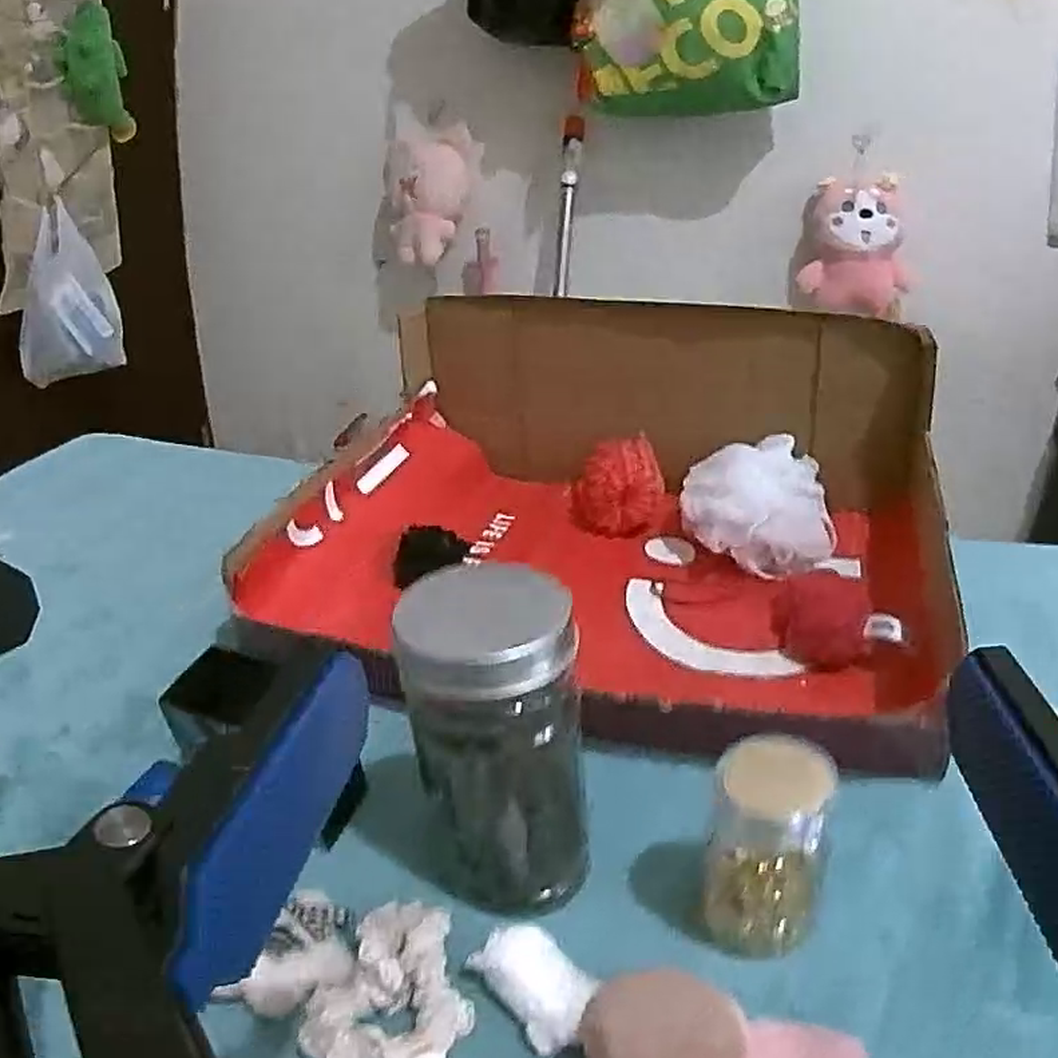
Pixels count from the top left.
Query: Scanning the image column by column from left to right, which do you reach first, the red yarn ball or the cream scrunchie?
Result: The cream scrunchie.
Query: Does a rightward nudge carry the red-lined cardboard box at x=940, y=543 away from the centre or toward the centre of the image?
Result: Away from the centre.
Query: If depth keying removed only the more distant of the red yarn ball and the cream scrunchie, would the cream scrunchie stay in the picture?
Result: Yes.
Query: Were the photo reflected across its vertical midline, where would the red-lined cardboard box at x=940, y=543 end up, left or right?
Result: Left.
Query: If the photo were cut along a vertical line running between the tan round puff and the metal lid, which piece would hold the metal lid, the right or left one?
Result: Left.
